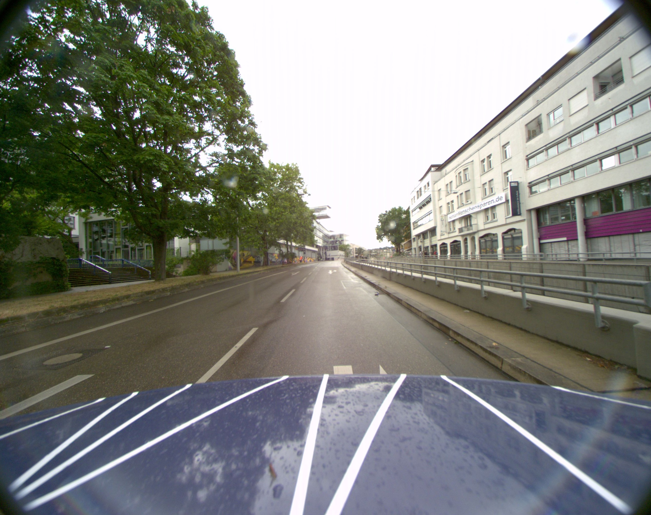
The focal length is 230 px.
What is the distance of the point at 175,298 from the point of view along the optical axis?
10.8 meters

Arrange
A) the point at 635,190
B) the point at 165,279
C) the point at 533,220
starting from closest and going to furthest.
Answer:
1. the point at 165,279
2. the point at 635,190
3. the point at 533,220

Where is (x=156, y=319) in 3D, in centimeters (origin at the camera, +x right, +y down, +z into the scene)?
(-516, 181, 694)

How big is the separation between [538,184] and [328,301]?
28843 mm

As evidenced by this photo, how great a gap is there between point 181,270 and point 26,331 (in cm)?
2201

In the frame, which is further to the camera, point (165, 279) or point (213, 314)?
point (165, 279)

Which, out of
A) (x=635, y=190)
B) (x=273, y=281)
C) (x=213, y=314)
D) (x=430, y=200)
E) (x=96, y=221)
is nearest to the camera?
(x=213, y=314)

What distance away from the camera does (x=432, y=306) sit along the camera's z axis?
6.54m

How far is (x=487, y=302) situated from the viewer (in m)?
4.58

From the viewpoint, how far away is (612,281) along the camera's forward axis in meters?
9.01

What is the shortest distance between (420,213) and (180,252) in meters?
49.8

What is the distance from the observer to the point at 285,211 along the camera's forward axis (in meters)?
25.5

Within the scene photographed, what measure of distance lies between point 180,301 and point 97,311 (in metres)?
2.55

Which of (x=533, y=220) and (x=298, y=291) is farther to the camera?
(x=533, y=220)

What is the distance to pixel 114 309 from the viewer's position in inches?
317

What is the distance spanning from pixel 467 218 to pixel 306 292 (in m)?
36.2

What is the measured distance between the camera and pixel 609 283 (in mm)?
9145

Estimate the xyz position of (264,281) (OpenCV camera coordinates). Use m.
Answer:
(-4.69, 1.58, 17.12)

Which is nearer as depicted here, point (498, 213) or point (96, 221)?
point (498, 213)

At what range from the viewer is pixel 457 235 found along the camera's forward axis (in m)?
39.6

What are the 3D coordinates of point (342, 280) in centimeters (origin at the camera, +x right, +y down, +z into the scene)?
(111, 140, 1570)

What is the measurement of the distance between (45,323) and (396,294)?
10.7 m

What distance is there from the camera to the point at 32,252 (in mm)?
13509
